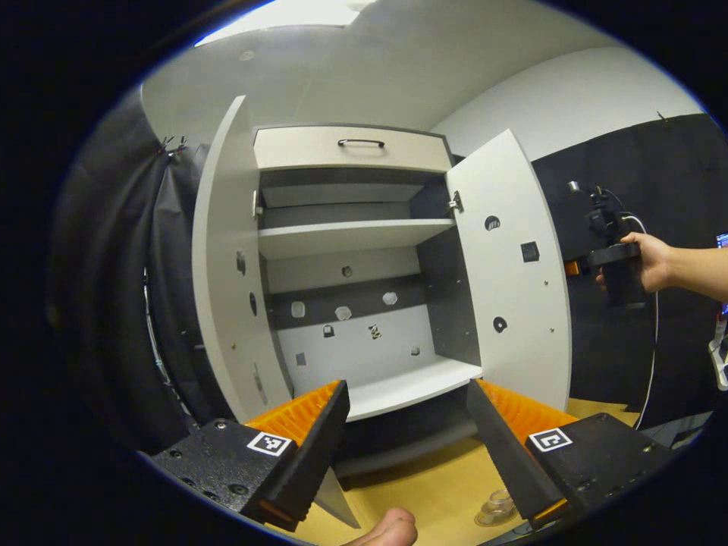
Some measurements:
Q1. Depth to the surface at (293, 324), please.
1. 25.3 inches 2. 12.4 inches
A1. 1

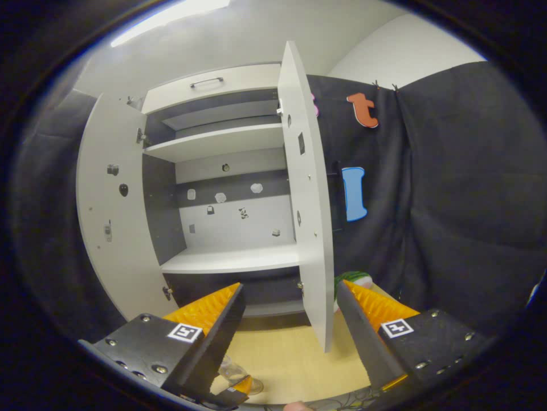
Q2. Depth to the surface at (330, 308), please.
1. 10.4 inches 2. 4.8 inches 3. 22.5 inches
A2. 1

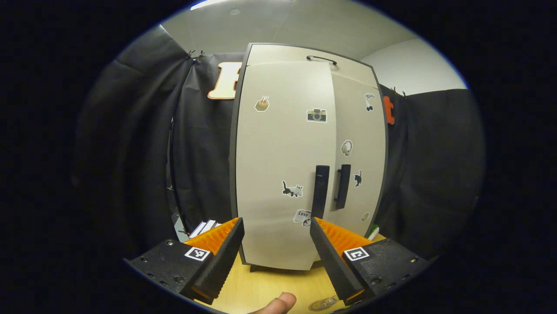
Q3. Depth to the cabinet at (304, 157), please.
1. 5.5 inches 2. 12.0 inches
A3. 2

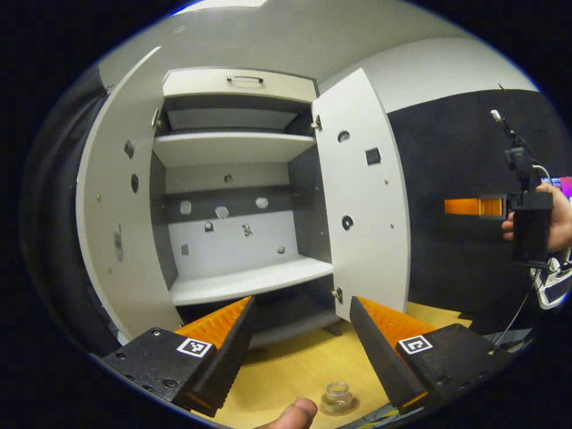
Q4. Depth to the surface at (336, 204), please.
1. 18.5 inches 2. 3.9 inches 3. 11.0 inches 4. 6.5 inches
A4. 1

